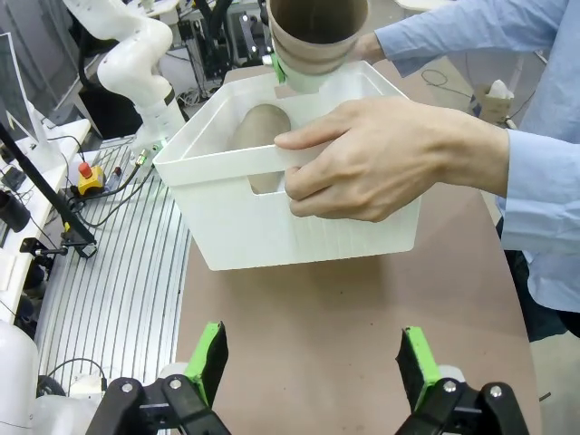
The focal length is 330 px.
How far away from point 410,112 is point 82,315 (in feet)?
2.730

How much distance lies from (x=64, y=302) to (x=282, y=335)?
0.631m

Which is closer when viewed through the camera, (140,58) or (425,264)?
(425,264)

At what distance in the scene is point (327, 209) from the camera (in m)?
0.243

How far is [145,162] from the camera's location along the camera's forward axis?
897 millimetres

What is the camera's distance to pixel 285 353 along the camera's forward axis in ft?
1.555

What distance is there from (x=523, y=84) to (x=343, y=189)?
11.600ft

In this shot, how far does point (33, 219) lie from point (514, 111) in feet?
10.574

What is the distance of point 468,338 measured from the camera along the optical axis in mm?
448

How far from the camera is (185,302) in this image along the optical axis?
0.538 metres

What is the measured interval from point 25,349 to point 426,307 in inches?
23.52

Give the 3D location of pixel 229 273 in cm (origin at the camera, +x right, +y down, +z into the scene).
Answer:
(-10.5, 7.7, 56.1)

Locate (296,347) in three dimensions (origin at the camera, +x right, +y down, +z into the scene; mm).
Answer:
(12, 182, 478)

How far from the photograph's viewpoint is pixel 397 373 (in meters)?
0.437

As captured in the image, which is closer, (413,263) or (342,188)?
(342,188)

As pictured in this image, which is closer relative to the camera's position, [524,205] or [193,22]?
[524,205]

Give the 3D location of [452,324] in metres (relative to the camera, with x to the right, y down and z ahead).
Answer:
(0.266, 0.155, 0.465)

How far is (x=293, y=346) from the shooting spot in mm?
479

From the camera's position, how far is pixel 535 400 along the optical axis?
36.4 centimetres

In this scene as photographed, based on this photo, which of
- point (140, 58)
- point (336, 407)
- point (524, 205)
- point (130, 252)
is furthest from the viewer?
point (130, 252)

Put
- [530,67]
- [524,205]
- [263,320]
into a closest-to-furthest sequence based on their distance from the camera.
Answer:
[524,205], [263,320], [530,67]

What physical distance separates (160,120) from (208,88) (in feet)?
6.433

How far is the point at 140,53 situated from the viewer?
62.5cm
